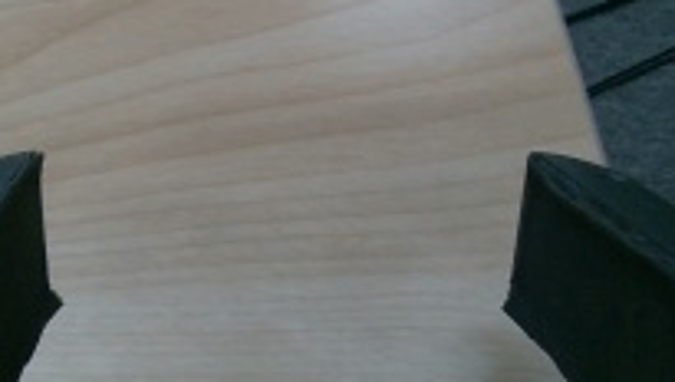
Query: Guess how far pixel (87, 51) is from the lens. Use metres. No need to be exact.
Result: 0.17 m
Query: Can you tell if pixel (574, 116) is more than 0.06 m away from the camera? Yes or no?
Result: yes
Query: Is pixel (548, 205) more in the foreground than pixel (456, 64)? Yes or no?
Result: yes
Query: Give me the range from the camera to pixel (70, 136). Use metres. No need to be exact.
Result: 0.16 m
